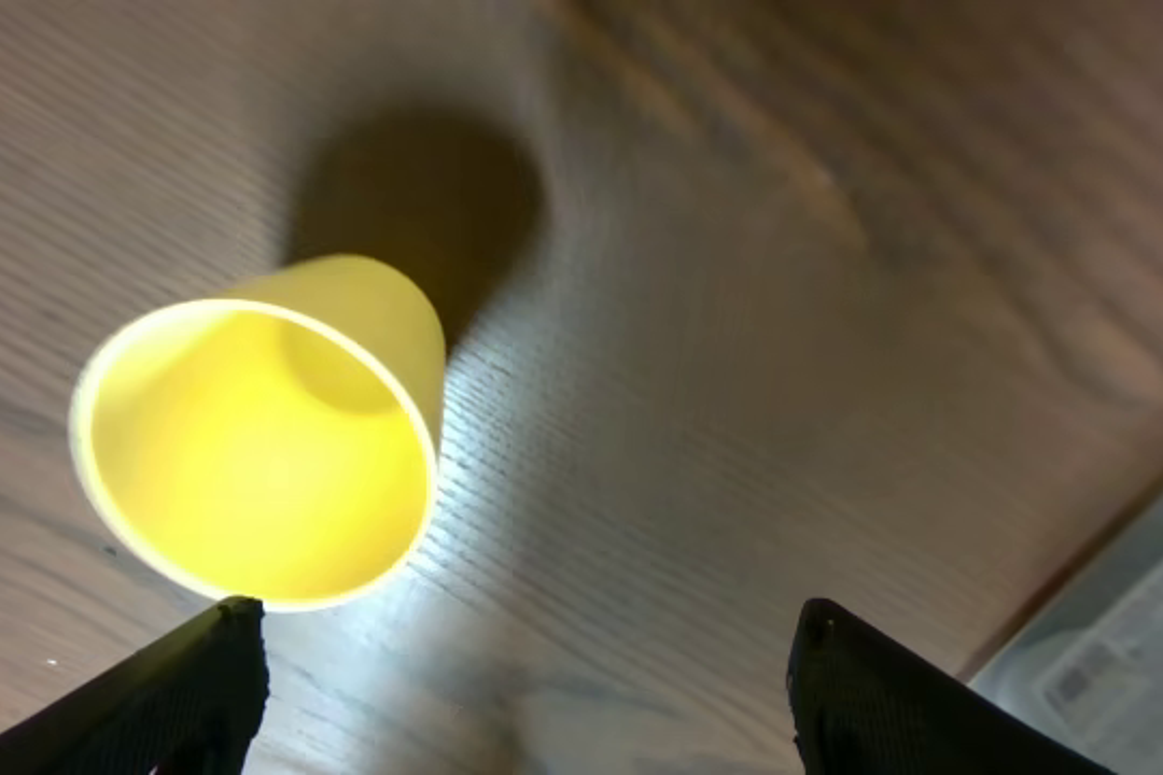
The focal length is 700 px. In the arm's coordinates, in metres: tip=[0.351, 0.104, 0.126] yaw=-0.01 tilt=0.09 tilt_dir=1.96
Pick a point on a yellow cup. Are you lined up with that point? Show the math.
Yellow cup: at (257, 423)
Spot straight below the gripper: (531, 338)
Gap right in the picture ≈ -0.079 m
Gap up in the picture ≈ -0.018 m
Picture right, in the arm's axes = (cos(yaw), sin(yaw)) = (cos(-0.01), sin(-0.01)) = (1.000, -0.010)
Picture up, in the arm's axes = (-sin(yaw), cos(yaw)) = (0.010, 1.000)
Move = gap right × picture right + gap up × picture up = -0.079 × (1.000, -0.010) + (-0.018) × (0.010, 1.000) = (-0.079, -0.017) m
New position = tip + move = (0.351, 0.104) + (-0.079, -0.017) = (0.272, 0.087) m
Distance to move = √((-0.079)² + (-0.017)²) = 0.081 m
Lined up (within 0.02 m)? 0.081 ≥ 0.02, so no
